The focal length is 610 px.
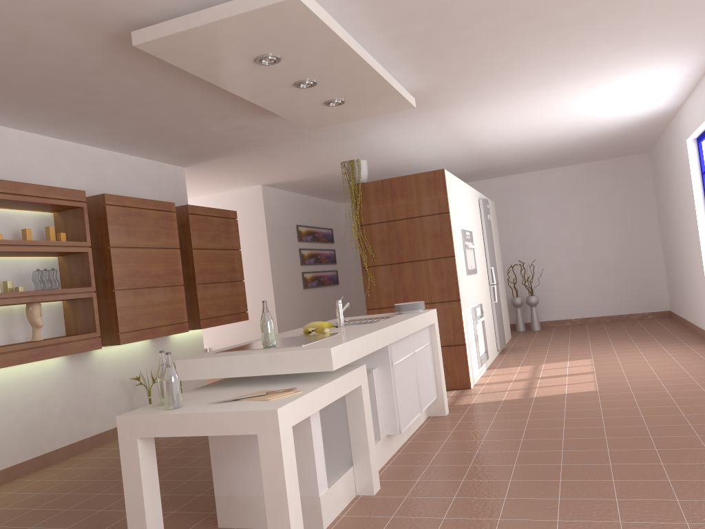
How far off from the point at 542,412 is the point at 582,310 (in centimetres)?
570

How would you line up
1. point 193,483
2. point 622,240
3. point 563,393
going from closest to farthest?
point 193,483, point 563,393, point 622,240

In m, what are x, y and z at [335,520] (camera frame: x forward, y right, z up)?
(2.80, -0.08, -1.17)

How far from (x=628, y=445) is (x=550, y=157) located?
5944 mm

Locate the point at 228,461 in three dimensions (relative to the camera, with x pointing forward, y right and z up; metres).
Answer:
(2.85, -0.58, -0.92)

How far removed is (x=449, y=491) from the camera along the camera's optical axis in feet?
9.82

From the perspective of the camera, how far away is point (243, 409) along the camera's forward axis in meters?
2.30

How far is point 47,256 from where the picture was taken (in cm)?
459

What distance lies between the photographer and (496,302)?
742 centimetres

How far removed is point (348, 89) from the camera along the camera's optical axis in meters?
4.08

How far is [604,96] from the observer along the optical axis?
5.59 m

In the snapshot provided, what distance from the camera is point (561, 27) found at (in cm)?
380

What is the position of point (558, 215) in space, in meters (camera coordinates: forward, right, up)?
(9.67, 3.26, 0.78)

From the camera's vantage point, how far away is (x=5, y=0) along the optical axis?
271cm

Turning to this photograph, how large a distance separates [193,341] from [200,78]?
3141 millimetres

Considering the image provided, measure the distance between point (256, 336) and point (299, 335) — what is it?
4.70m

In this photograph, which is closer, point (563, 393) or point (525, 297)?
point (563, 393)

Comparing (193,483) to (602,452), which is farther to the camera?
(193,483)

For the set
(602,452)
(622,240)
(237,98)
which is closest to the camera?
(602,452)

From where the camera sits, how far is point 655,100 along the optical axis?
6.01m

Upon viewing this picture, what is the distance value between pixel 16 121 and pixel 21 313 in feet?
4.51

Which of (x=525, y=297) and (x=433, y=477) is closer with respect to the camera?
(x=433, y=477)

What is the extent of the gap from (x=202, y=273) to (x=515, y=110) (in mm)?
3362
